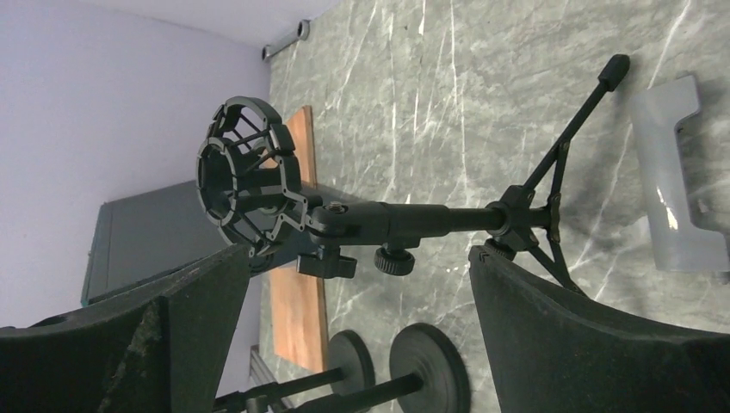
[INFO] the spot at 120,227 camera depth: 578mm
[INFO] the spot at 254,365 depth (from camera): 899mm
[INFO] range to the spot at 397,152: 441mm
[INFO] closer to camera (the spot at 528,60 vs the spot at 404,151): the spot at 528,60
[INFO] depth to the spot at 67,330: 63mm
[INFO] range to the spot at 442,101: 379mm
